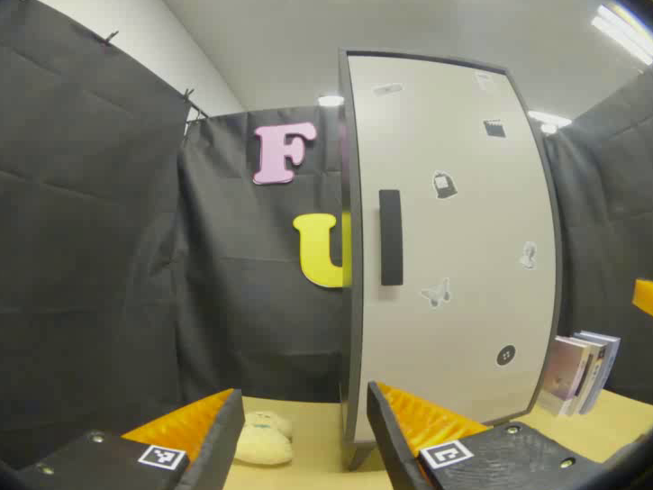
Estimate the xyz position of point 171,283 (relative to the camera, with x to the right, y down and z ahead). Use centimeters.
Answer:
(-61.5, 17.9, 102.2)

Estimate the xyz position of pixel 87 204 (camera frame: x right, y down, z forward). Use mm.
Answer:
(-747, -144, 668)

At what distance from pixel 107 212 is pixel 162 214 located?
27.5 cm

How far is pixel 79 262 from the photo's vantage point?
24.45 inches

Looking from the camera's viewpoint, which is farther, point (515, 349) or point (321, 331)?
point (321, 331)

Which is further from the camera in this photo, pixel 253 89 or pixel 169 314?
pixel 253 89

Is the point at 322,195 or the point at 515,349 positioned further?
the point at 322,195

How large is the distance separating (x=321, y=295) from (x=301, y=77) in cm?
278.2

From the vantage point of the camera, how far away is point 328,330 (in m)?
1.030

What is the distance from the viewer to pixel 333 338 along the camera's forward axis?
3.352 ft

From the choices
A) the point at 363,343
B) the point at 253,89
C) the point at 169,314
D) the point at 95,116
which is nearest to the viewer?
the point at 363,343

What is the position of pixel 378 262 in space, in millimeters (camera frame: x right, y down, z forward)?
(82, 31, 445)

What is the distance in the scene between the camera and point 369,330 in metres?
0.436

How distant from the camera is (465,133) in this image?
476 millimetres

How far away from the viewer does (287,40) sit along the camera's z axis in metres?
2.058

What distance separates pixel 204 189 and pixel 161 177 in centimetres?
20.1

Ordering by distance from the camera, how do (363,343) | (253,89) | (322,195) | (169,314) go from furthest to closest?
(253,89)
(322,195)
(169,314)
(363,343)

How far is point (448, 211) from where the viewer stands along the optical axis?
461 mm

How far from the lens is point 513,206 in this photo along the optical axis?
46.4 cm

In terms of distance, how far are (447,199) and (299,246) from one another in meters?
0.740

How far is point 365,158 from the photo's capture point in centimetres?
46.4

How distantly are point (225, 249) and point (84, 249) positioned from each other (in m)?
0.554

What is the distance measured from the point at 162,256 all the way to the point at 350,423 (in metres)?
0.938
